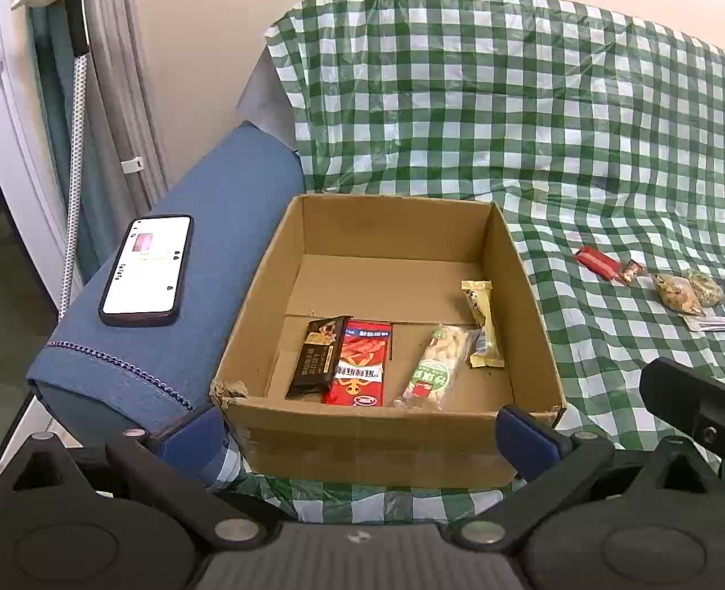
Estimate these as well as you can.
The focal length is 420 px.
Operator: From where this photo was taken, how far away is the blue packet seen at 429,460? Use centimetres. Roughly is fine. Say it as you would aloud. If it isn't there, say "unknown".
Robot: unknown
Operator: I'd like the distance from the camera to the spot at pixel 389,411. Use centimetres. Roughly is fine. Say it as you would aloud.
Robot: Thirty centimetres.
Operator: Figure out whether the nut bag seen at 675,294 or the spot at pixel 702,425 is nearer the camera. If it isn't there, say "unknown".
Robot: The spot at pixel 702,425.
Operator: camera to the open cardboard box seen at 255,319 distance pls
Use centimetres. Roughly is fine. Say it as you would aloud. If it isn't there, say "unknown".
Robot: Forty-two centimetres.
